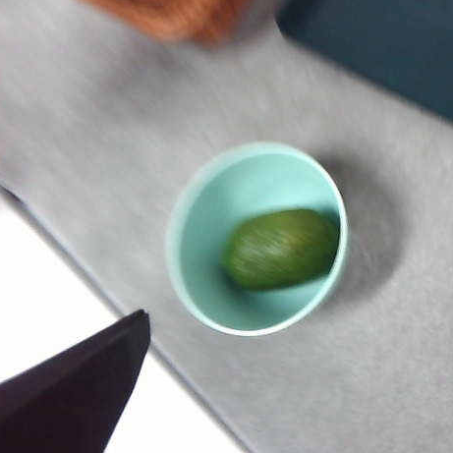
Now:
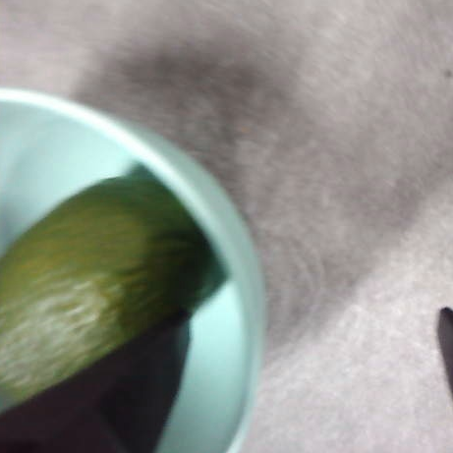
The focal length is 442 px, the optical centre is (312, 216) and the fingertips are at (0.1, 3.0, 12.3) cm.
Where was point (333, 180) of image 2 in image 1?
[388, 215]
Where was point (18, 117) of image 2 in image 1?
[279, 162]
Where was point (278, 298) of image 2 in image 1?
[352, 273]
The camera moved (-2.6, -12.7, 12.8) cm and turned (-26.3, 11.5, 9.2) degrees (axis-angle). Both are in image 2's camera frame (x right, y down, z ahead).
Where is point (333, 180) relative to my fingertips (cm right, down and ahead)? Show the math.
Same point in image 1: (388, 215)
Lens distortion: small
With the camera's turn undone = (388, 215) rotated by (26.3, -11.5, -9.2) degrees = (282, -8)
Disparity in y = -8 - 180 = -188 px
Pixels from centre = -8 - 216 = -224 px
Depth = (focal length × move down - pixels from centre × move ahead) / disparity = (442 × (-12.7) - (-224) × 12.8) / (-188) = (-5613.4 - (-2867.2)) / (-188) = -2746.2 / (-188) = 14.6 cm
Right of the camera = (x - centre x) × depth / focal length = (333 - 312) × 14.6 / 442 = 0.7 cm
Down from the camera = (y - centre y) × depth / focal length = (180 - 216) × 14.6 / 442 = -1.2 cm
From the fingertips = (right, down, depth) - fingertips = (0.7, -1.2, 14.6) - (0.1, 3.0, 12.3) = (0.6, -4.2, 2.3) cm
Between the fingers? no
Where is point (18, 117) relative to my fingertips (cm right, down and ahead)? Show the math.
Same point in image 1: (279, 162)
Lens distortion: small
With the camera's turn undone = (279, 162) rotated by (26.3, -11.5, -9.2) degrees = (141, -65)
Disparity in y = -65 - 117 = -182 px
Pixels from centre = -65 - 216 = -281 px
Depth = (focal length × move down - pixels from centre × move ahead) / disparity = (442 × (-12.7) - (-281) × 12.8) / (-182) = (-5613.4 - (-3596.8)) / (-182) = -2016.6 / (-182) = 11.1 cm
Right of the camera = (x - centre x) × depth / focal length = (18 - 312) × 11.1 / 442 = -7.4 cm
Down from the camera = (y - centre y) × depth / focal length = (117 - 216) × 11.1 / 442 = -2.5 cm
From the fingertips = (right, down, depth) - fingertips = (-7.4, -2.5, 11.1) - (0.1, 3.0, 12.3) = (-7.5, -5.5, -1.2) cm
Between the fingers? no
